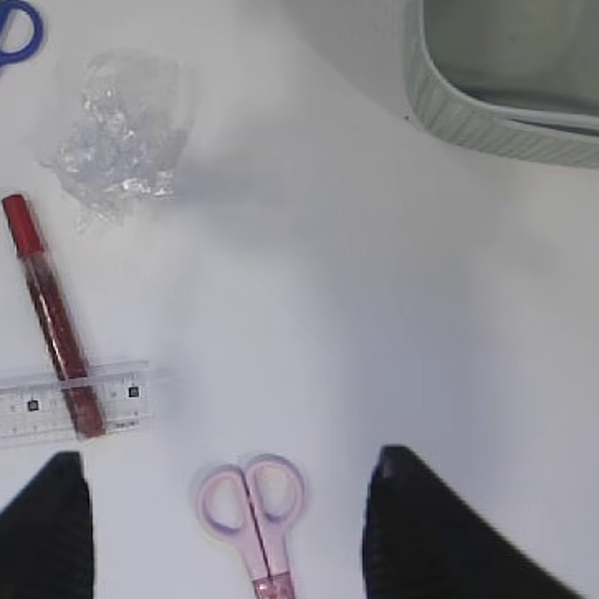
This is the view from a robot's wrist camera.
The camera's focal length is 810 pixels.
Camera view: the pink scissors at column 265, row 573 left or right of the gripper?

right

